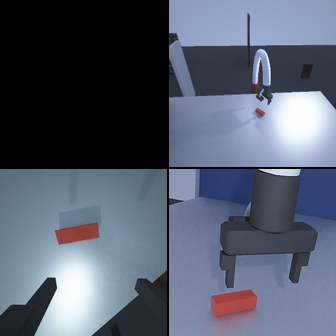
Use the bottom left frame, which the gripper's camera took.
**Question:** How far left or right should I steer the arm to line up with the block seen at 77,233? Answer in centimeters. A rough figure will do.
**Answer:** 3cm left

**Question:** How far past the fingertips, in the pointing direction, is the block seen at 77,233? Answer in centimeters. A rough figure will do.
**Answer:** 7cm

